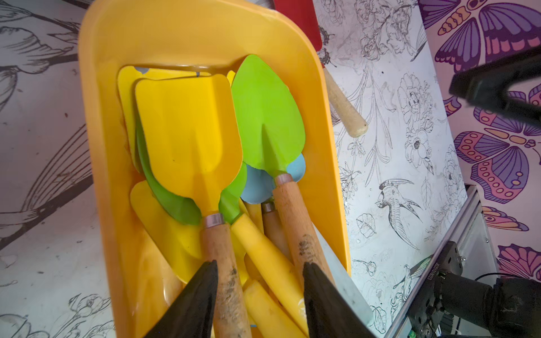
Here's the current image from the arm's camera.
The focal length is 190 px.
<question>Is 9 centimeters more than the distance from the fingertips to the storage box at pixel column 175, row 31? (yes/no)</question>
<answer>No</answer>
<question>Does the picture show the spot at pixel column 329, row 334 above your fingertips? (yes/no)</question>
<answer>No.</answer>
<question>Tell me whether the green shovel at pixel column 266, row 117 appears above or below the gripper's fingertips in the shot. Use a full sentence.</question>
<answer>The green shovel at pixel column 266, row 117 appears above the gripper's fingertips in the shot.</answer>
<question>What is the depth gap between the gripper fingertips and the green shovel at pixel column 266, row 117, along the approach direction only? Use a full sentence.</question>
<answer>To be level with the green shovel at pixel column 266, row 117, the gripper must still advance 11.3 centimeters.</answer>
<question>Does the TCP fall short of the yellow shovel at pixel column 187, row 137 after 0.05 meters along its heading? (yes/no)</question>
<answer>Yes</answer>
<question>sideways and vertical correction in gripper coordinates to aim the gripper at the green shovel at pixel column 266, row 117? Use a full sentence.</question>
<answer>To center the green shovel at pixel column 266, row 117 on the tool axis, the gripper moves 0.4 centimeters to the right and 4.6 centimeters up.</answer>
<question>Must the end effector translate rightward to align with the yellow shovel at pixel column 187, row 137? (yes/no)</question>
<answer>No</answer>
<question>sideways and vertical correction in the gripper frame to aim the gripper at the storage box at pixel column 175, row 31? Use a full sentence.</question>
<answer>To center the storage box at pixel column 175, row 31 on the tool axis, the gripper moves 6.1 centimeters to the left and 10.6 centimeters up.</answer>
